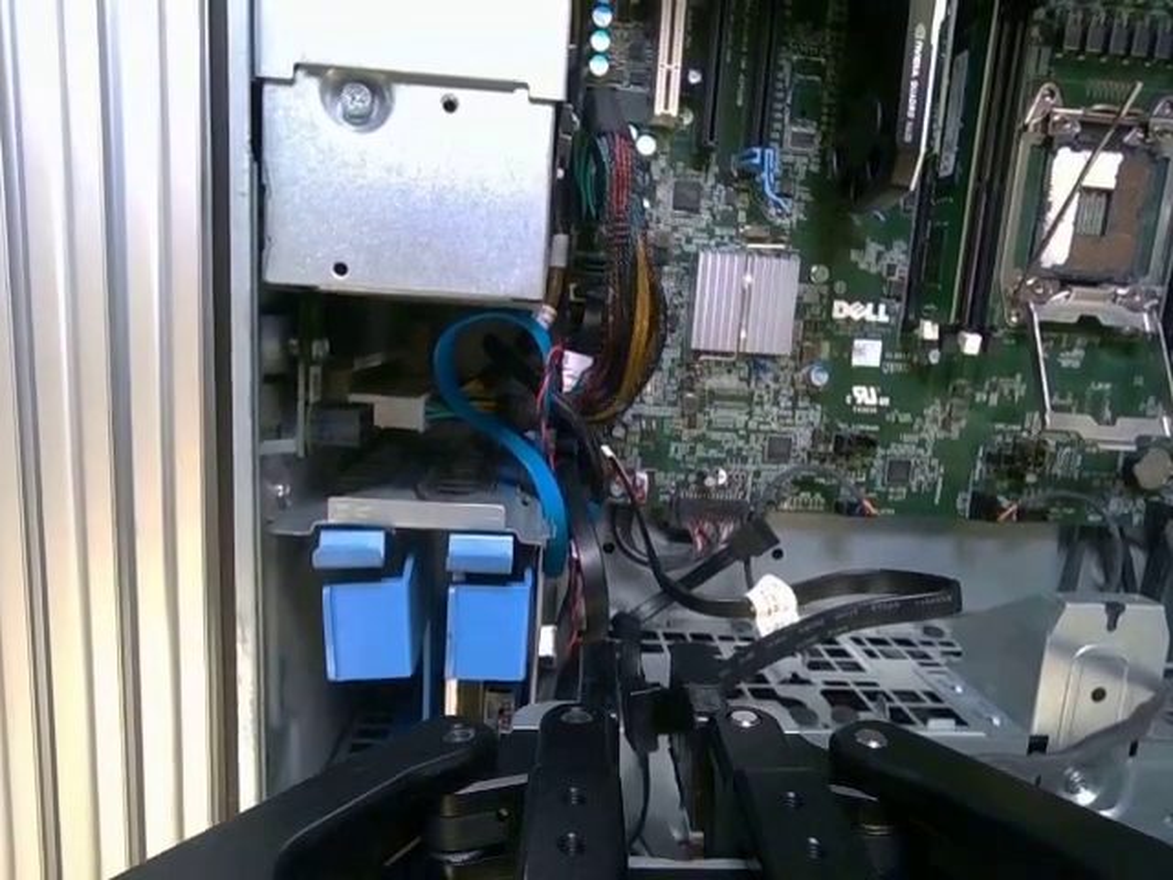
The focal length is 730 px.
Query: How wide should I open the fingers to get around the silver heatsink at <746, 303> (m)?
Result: 0.043 m
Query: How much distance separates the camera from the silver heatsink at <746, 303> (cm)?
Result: 30.6 cm
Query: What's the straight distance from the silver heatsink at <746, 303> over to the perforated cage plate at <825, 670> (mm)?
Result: 161 mm
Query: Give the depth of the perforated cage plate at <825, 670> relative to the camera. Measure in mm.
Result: 311 mm
